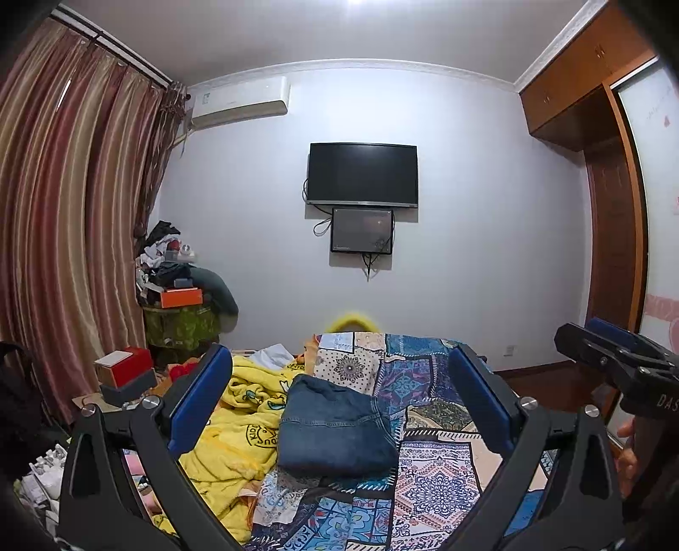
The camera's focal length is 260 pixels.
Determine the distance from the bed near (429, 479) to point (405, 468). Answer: 2.3 in
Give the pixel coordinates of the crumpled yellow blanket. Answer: (238, 441)
